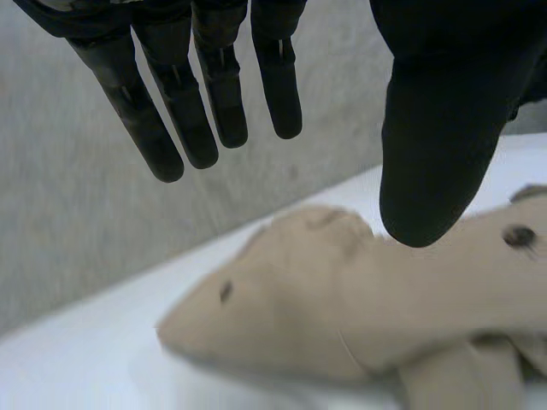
<question>Now find how far the surface at [176, 225] is from the surface at [278, 204]. (in cm)</question>
<answer>23.4</answer>
<question>distance camera the surface at [309, 107]
(in cm)</question>
<answer>78.7</answer>
<question>Estimate the distance that separates the surface at [103, 119] and the surface at [338, 125]. (in cm)</question>
<answer>52.0</answer>
<question>Which of these is closer to the viewer: the surface at [338, 125] or the surface at [50, 126]?</question>
<answer>surface at [50, 126]</answer>
<question>How distant is the surface at [309, 107] from the surface at [50, 126], in cm?</question>
<answer>52.7</answer>
<question>How far is the surface at [103, 119] from where the picture was taken, in cm?</question>
<answer>62.3</answer>
<question>In this picture, how far from the camera is the surface at [4, 304], in cm?</question>
<answer>59.8</answer>
